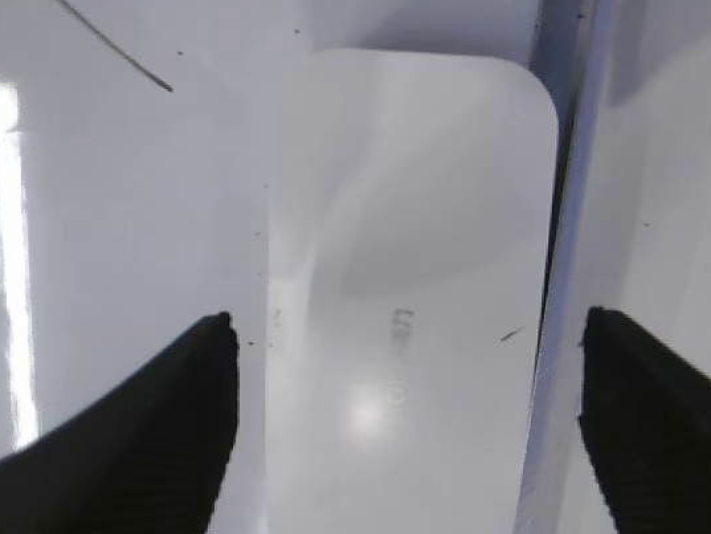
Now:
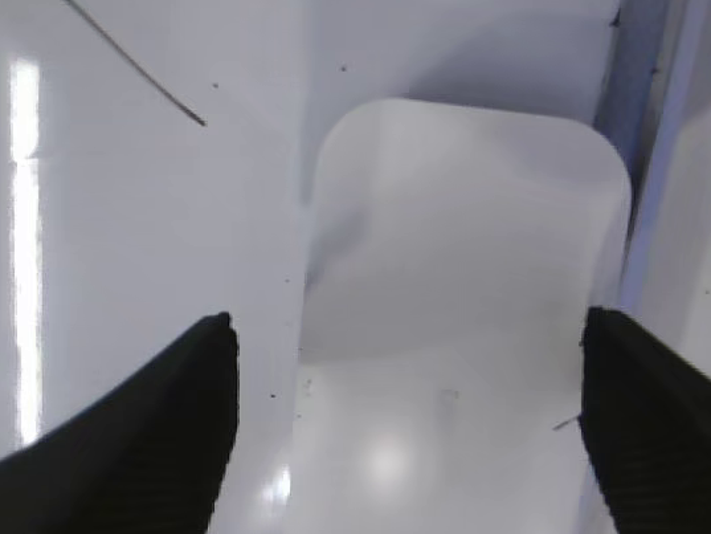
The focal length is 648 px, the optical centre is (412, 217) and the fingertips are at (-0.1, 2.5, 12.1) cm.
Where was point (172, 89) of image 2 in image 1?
[139, 58]
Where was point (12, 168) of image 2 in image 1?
out of view
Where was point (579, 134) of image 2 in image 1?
[515, 75]
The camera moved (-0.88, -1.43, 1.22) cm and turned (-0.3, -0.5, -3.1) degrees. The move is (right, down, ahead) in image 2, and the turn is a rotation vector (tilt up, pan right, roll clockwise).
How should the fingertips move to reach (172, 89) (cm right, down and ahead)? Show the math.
Match in image 1: (139, 58)
Lens distortion: small
Corrected for the turn = (139, 58) rotated by (0.3, 0.5, 3.1) degrees = (154, 41)
Disparity in y = 41 - 89 = -48 px
Pixels from centre = 41 - 217 = -176 px
Depth = (focal length × move down - pixels from centre × move ahead) / disparity = (648 × (-1.43) - (-176) × 1.22) / (-48) = (-926.64 - (-214.72)) / (-48) = -711.92 / (-48) = 14.8 cm
Right of the camera = (x - centre x) × depth / focal length = (172 - 412) × 14.8 / 648 = -5.5 cm
Down from the camera = (y - centre y) × depth / focal length = (89 - 217) × 14.8 / 648 = -2.9 cm
From the fingertips = (right, down, depth) - fingertips = (-5.5, -2.9, 14.8) - (-0.1, 2.5, 12.1) = (-5.4, -5.4, 2.7) cm
Would closing now pinch that exact spot? no
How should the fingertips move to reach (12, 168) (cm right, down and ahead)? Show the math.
Match in image 1: out of view, so can't triangulate
Estimated depth ≈ 15.9 cm
Right of the camera = (x - centre x) × depth / focal length = (12 - 412) × 15.9 / 648 = -9.8 cm
Down from the camera = (y - centre y) × depth / focal length = (168 - 217) × 15.9 / 648 = -1.2 cm
From the fingertips = (right, down, depth) - fingertips = (-9.8, -1.2, 15.9) - (-0.1, 2.5, 12.1) = (-9.7, -3.7, 3.8) cm
Would closing now pinch that exact spot? no
